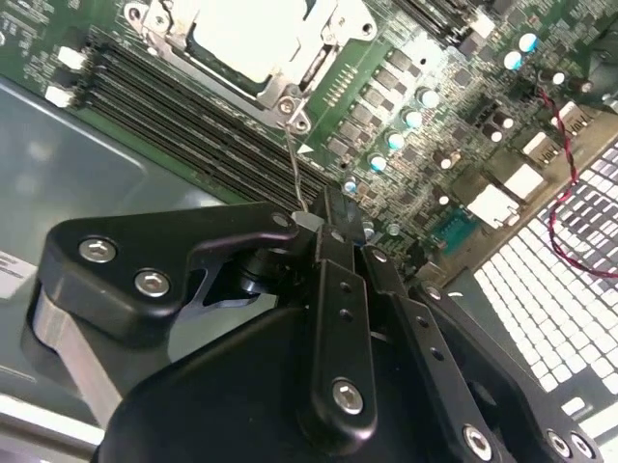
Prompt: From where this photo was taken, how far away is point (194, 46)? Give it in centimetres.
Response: approximately 18.2 centimetres

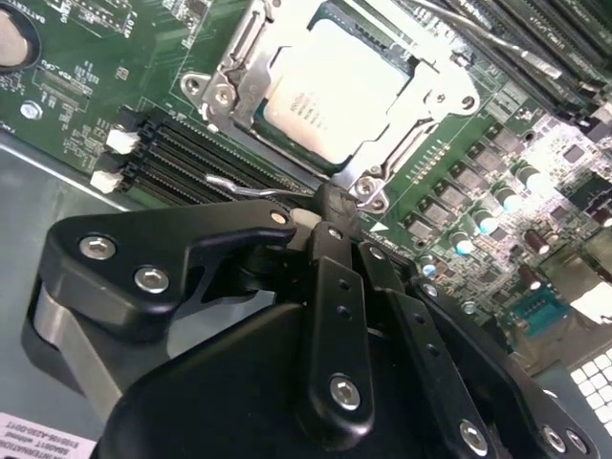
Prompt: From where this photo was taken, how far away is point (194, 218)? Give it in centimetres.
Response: approximately 9.3 centimetres

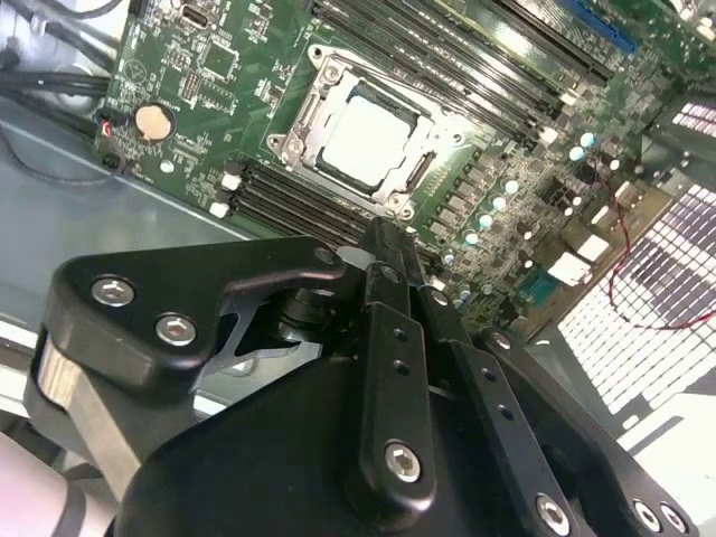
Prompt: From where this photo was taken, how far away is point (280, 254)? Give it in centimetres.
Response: approximately 10.4 centimetres

